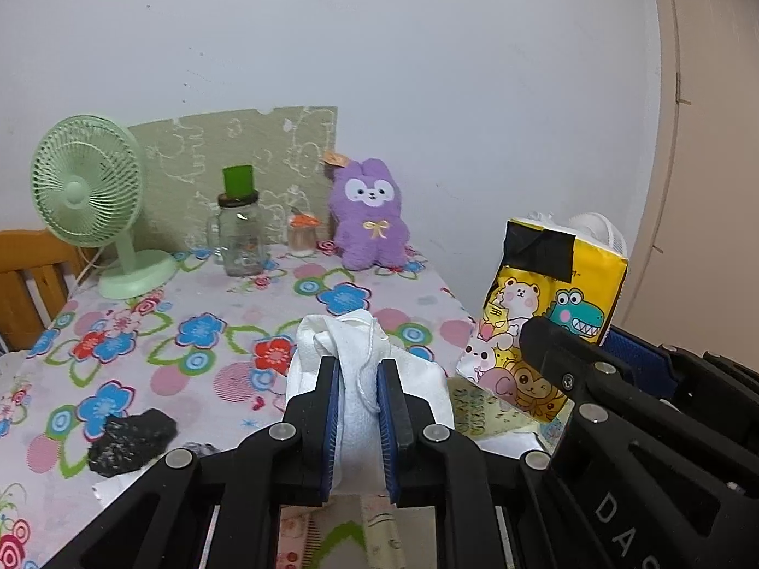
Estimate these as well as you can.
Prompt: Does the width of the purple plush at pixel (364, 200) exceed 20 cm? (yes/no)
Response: no

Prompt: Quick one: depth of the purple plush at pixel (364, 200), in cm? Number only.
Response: 58.4

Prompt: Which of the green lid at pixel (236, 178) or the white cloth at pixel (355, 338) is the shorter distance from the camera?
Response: white cloth

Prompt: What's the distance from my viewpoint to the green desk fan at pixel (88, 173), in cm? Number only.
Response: 34.4

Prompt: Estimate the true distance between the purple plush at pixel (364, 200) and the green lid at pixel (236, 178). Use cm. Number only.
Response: 22.4

